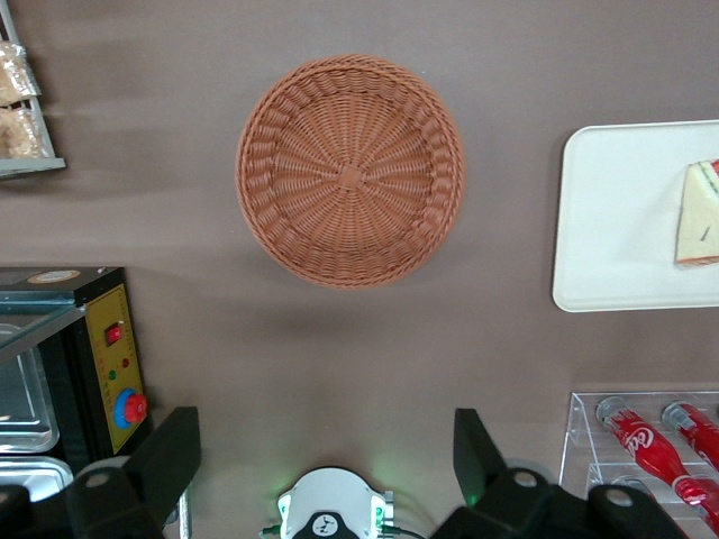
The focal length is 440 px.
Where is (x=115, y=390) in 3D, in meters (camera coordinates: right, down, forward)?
(-0.353, 0.164, 0.618)

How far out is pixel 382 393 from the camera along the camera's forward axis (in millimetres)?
708

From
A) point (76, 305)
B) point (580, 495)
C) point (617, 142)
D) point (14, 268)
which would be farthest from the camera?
point (580, 495)

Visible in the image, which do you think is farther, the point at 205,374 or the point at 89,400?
the point at 205,374

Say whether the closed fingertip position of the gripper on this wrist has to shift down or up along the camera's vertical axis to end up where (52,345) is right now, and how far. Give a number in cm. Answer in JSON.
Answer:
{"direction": "down", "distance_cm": 3.6}

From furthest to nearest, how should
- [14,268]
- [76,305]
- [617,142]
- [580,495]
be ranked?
[580,495], [14,268], [617,142], [76,305]

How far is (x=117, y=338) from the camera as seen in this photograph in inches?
24.65

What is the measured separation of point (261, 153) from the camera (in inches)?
22.46

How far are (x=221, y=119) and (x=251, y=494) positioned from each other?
0.630 m

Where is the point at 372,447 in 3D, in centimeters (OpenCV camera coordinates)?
(1.7, 29.3, 73.9)

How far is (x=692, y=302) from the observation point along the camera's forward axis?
650 mm

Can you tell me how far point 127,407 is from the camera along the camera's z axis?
641 mm

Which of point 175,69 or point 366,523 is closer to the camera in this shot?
point 175,69

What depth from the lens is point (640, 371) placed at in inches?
27.04

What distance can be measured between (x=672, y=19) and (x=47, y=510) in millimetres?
742

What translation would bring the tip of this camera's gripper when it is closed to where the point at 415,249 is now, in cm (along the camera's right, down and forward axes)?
(8.4, -8.7, 43.1)

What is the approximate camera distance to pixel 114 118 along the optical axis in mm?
594

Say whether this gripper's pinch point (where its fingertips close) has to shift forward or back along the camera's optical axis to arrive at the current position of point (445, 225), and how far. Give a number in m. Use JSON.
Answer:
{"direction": "forward", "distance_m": 0.409}

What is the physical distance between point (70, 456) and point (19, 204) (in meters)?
0.368

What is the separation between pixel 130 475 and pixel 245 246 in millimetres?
549

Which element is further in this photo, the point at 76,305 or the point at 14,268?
the point at 14,268

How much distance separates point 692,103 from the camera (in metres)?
0.573

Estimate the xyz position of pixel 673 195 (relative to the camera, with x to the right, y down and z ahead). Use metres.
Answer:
(0.435, -0.111, 0.606)

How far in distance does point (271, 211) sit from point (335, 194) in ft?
0.299

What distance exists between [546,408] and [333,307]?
1.271 ft

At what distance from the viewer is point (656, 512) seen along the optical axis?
0.092 meters

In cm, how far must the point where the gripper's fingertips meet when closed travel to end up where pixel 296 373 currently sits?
55.6
